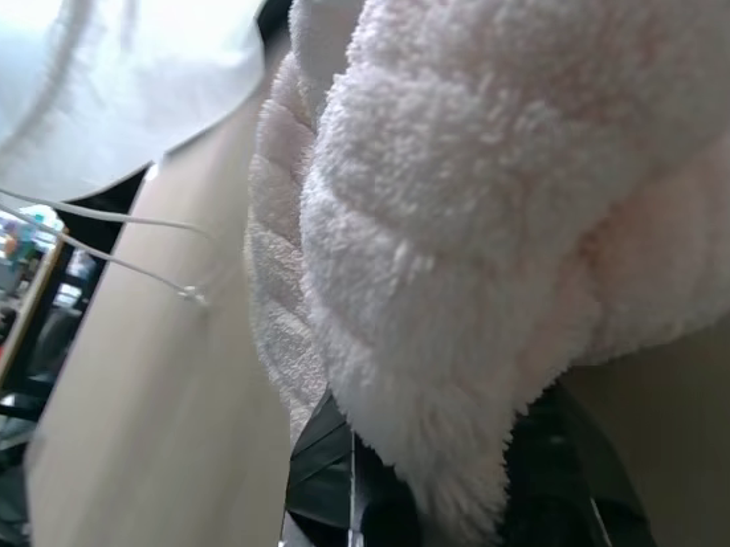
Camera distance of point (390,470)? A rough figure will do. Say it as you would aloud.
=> Six centimetres
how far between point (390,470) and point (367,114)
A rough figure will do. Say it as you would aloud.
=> Four centimetres
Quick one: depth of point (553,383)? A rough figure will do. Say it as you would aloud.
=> Six centimetres
